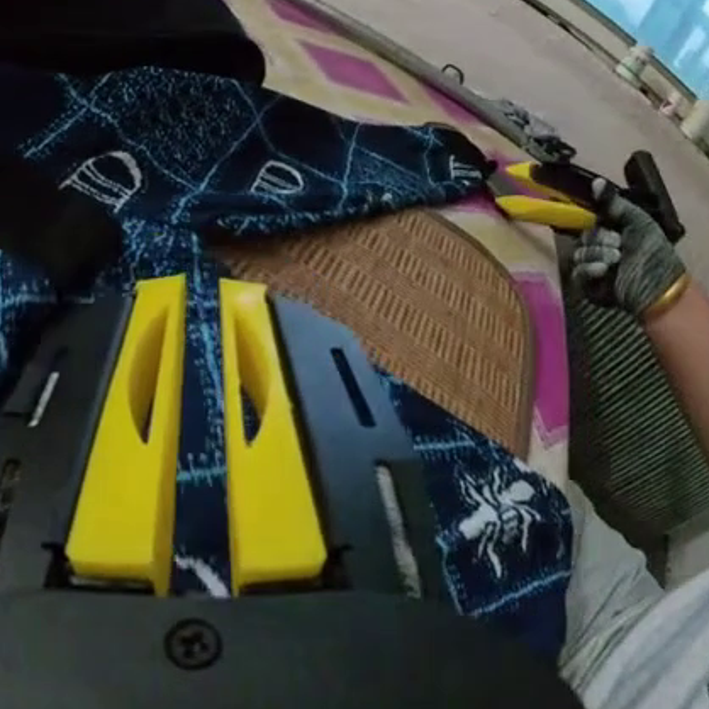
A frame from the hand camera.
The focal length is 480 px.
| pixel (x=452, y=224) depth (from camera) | 20.4 in |
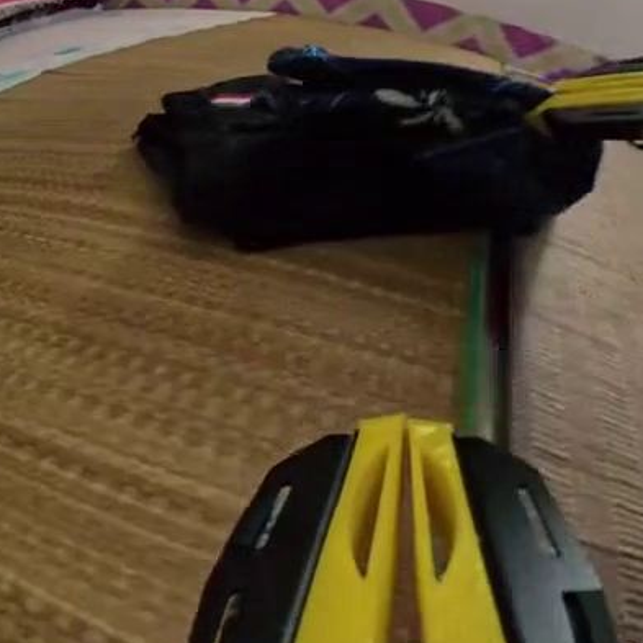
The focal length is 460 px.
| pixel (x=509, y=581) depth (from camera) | 2.6 in |
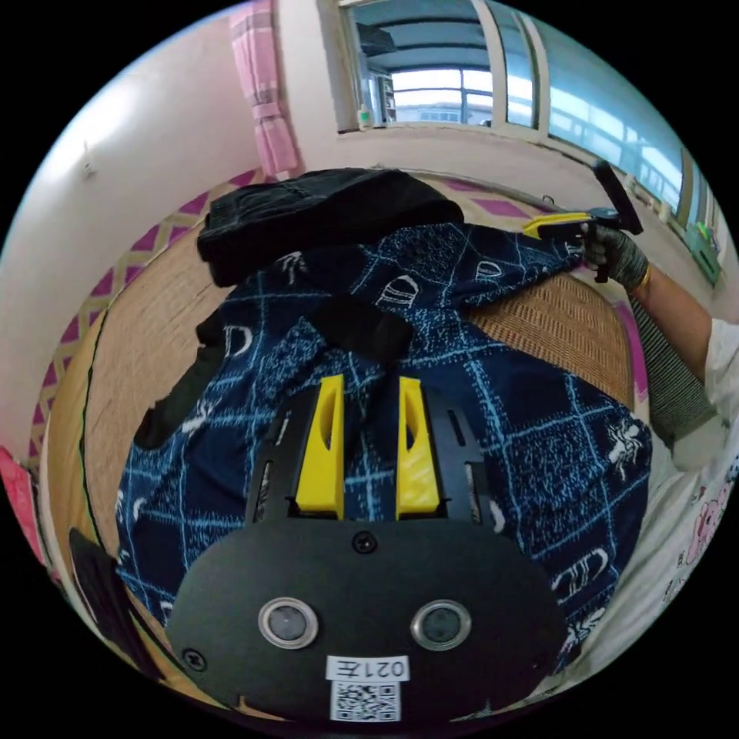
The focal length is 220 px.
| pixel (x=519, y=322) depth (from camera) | 9.7 in |
